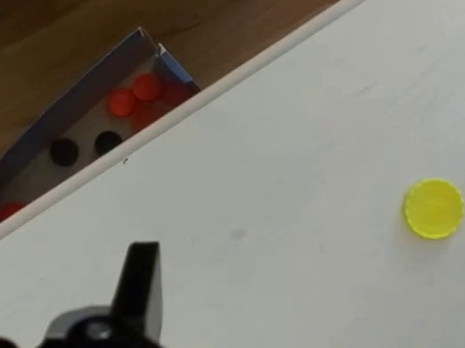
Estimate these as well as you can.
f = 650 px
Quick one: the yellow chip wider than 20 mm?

Yes

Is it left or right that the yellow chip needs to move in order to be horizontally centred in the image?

left

